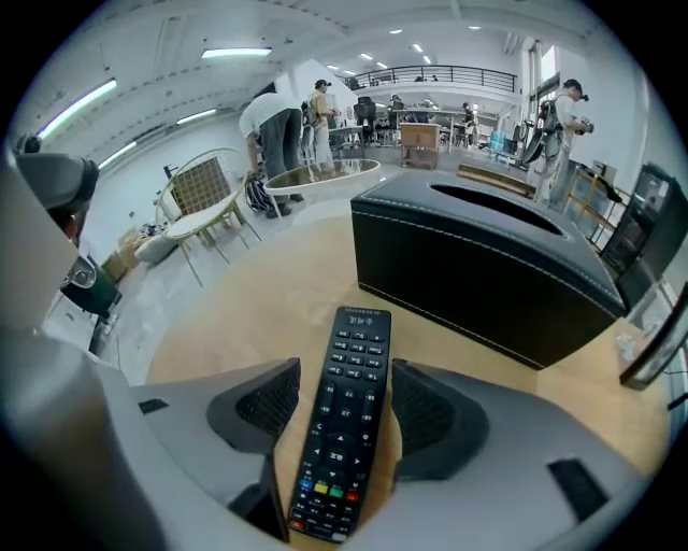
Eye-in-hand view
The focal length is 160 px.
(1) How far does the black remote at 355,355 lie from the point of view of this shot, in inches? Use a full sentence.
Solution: In this image, the depth of the black remote at 355,355 is roughly 4.4 in.
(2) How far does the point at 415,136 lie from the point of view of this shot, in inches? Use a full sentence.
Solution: In this image, the depth of the point at 415,136 is roughly 78.5 in.
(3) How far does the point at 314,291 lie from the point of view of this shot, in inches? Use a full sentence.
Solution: In this image, the depth of the point at 314,291 is roughly 7.3 in.
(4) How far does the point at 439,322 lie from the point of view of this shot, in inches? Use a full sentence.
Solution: In this image, the depth of the point at 439,322 is roughly 5.3 in.
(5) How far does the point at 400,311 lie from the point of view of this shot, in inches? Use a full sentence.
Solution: In this image, the depth of the point at 400,311 is roughly 6.0 in.
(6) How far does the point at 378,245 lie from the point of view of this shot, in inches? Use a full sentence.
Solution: In this image, the depth of the point at 378,245 is roughly 4.8 in.
